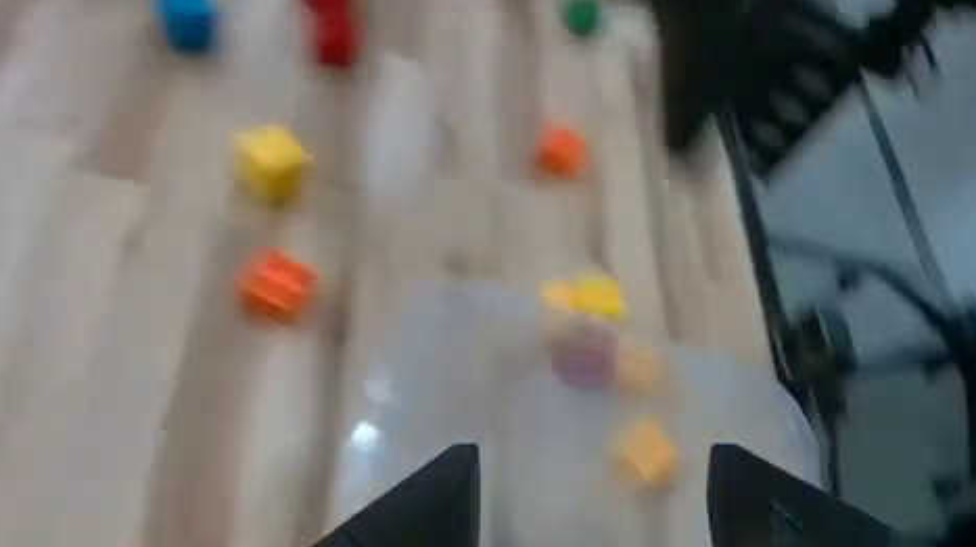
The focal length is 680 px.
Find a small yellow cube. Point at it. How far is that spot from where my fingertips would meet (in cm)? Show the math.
Where the fingertips would meet: pixel (602, 479), depth ~ 11.0 cm
Small yellow cube: pixel (644, 447), depth ~ 41.7 cm
Forward = object depth - fingertip depth = 41.7 - 11.0 = 30.7 cm
Right of the fingertips ~ 5.5 cm
Down from the fingertips ~ 3.5 cm
Distance = sqrt(forward**2 + right**2 + down**2) = sqrt(30.7**2 + 5.5**2 + 3.5**2) = 31.4 cm
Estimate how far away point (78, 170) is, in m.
0.387
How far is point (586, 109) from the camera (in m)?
0.579
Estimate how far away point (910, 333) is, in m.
1.988
